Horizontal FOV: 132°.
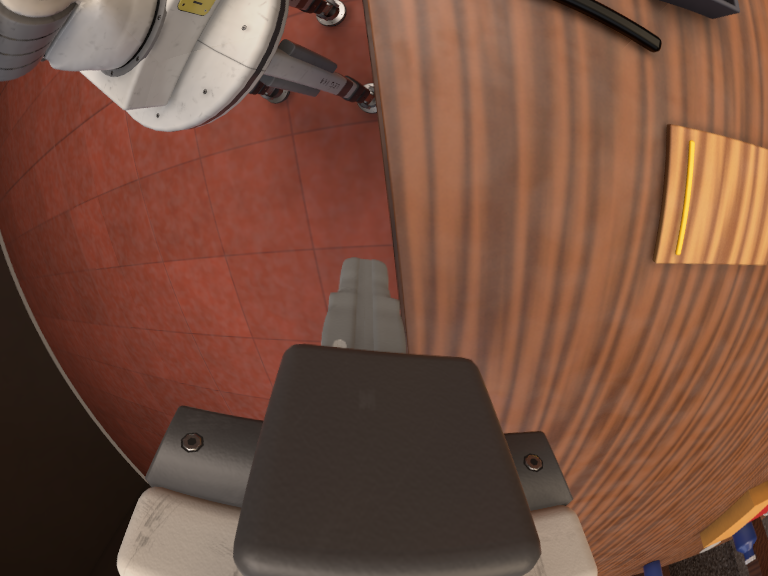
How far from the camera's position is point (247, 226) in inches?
47.33

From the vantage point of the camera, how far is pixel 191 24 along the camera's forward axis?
25.7cm

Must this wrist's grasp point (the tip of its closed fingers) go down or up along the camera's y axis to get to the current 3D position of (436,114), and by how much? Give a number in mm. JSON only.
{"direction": "up", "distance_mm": 118}

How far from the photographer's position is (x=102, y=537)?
2.509 metres

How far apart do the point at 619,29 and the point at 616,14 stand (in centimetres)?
1.2

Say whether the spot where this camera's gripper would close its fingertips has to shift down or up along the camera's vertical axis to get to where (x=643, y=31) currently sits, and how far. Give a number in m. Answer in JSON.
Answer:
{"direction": "up", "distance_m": 0.178}

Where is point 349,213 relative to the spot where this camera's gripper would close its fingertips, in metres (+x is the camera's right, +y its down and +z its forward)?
(-0.106, -0.245, 0.939)

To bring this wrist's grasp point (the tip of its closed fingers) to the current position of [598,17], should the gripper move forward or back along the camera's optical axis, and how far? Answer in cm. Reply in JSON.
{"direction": "back", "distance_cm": 2.3}

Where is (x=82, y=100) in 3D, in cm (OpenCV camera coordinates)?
(-156.2, -97.1, 102.3)

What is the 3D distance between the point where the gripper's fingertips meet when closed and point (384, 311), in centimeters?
5.0

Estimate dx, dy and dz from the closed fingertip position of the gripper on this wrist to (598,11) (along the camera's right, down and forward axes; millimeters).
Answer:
(160, -185, -28)

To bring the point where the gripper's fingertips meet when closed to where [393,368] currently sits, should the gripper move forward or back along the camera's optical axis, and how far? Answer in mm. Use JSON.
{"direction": "back", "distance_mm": 121}

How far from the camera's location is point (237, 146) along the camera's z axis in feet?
3.457

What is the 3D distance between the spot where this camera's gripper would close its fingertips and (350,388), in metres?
0.127

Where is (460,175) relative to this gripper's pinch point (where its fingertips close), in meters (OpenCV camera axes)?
(0.067, -0.077, 0.067)

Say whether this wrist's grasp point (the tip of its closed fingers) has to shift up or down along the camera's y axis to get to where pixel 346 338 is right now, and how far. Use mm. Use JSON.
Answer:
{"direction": "down", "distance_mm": 23}

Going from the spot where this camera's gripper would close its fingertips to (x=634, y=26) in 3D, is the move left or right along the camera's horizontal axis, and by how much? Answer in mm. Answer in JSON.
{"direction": "right", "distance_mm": 189}

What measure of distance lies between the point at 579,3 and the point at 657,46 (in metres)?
0.068

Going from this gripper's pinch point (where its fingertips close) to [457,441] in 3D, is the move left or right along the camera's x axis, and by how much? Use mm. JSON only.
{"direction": "right", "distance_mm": 19}
